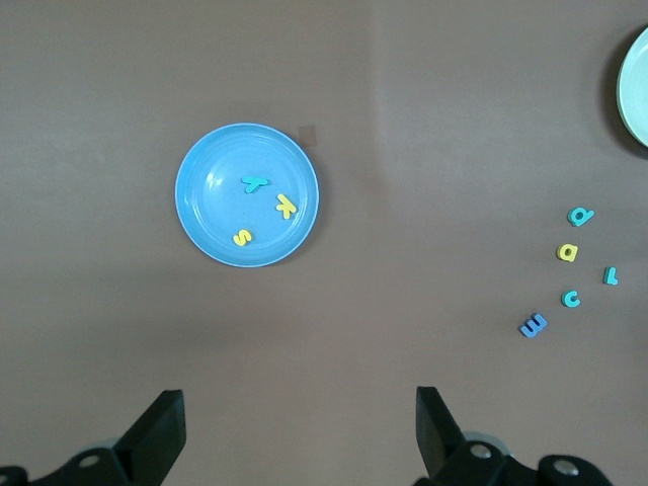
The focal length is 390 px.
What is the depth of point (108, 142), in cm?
55.3
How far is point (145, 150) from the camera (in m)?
0.555
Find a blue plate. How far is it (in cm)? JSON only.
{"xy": [246, 182], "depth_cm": 55.5}
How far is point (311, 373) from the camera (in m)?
0.601
